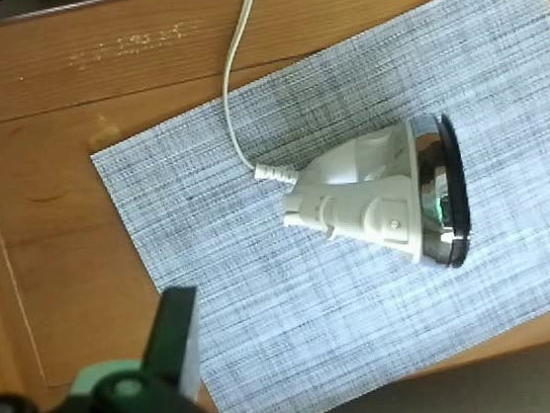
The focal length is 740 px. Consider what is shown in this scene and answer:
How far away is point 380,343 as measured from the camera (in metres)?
0.74

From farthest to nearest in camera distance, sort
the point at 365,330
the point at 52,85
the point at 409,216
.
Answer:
the point at 365,330 → the point at 52,85 → the point at 409,216

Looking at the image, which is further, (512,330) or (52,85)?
(512,330)

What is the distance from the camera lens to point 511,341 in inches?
30.19

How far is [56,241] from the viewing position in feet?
2.26

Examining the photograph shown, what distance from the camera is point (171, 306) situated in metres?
0.15

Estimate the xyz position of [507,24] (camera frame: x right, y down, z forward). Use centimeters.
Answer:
(21.2, -16.6, 68.8)

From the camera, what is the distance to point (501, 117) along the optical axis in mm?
708

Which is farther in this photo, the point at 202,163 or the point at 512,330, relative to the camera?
the point at 512,330

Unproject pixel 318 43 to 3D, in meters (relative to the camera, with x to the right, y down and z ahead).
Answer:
(0.040, -0.148, 0.677)

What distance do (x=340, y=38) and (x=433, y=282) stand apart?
10.07 inches

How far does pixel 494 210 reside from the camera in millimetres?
729

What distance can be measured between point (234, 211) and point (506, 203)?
0.27 meters

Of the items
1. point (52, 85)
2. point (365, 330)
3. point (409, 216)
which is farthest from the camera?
point (365, 330)

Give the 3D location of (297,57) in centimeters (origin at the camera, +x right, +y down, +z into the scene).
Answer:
(2.0, -13.6, 67.9)

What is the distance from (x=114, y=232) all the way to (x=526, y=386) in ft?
1.57

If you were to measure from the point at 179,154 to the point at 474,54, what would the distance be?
287 millimetres

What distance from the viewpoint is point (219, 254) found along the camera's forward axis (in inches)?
27.80

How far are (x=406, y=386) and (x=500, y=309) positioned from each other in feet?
0.58

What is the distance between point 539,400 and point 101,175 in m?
0.51

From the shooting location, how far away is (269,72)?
680mm

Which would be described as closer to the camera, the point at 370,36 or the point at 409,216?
the point at 409,216

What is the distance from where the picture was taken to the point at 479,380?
33.53 inches
